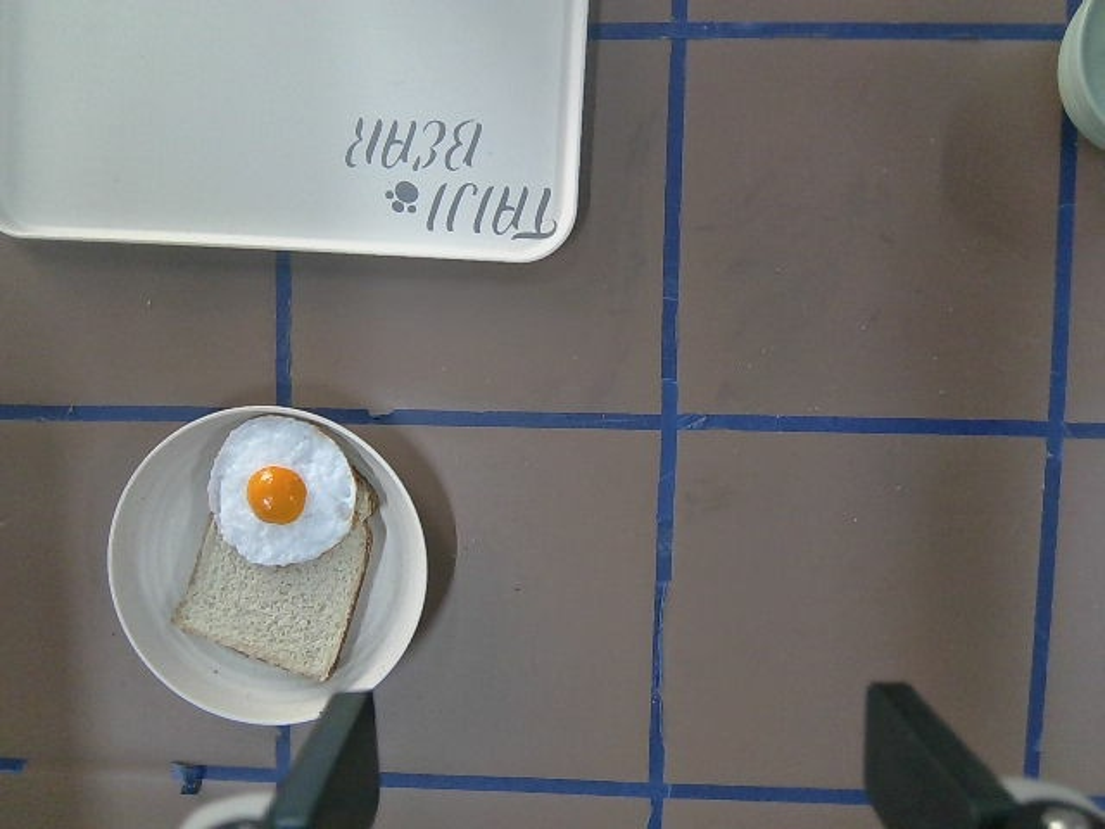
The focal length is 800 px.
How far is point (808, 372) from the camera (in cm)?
50.0
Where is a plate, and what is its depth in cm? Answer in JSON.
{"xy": [159, 522], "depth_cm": 51.0}
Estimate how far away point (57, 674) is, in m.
0.533
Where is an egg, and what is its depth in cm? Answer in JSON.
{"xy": [282, 487], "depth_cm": 48.3}
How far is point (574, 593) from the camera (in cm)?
51.5
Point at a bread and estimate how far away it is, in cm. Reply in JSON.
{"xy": [285, 617], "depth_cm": 50.6}
